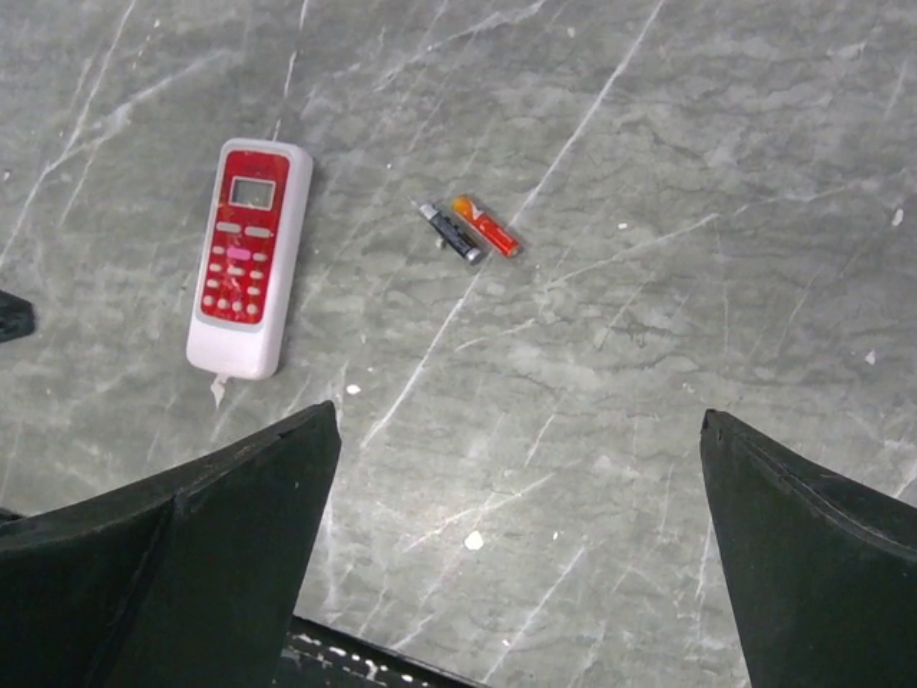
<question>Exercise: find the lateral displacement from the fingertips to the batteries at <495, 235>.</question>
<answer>0.018 meters left</answer>
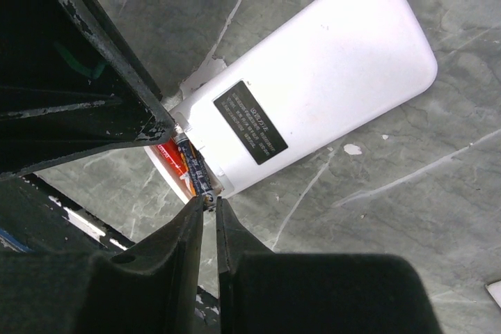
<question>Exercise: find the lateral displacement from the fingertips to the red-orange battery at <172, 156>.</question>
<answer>0.020 meters left</answer>
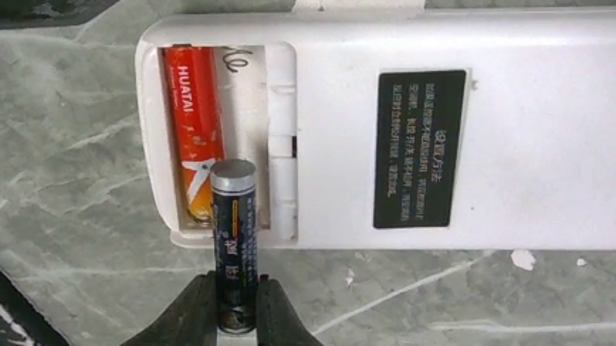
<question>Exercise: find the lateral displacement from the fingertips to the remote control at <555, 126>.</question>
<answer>0.066 meters right</answer>
